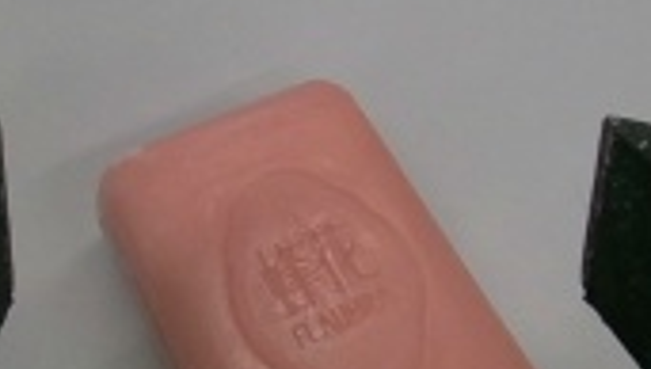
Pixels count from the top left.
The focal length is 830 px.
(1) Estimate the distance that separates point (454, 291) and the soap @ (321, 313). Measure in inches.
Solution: 0.9in
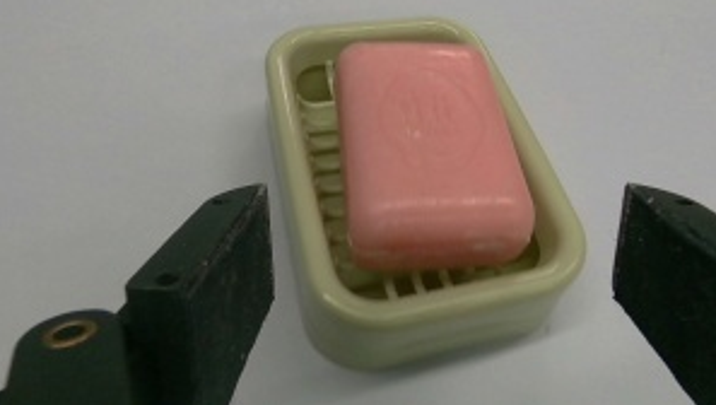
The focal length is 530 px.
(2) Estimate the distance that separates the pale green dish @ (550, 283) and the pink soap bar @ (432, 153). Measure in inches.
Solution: 2.0in
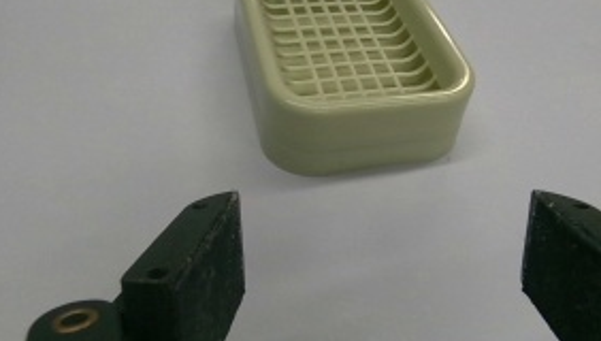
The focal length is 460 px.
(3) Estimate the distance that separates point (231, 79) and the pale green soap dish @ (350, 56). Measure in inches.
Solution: 2.2in
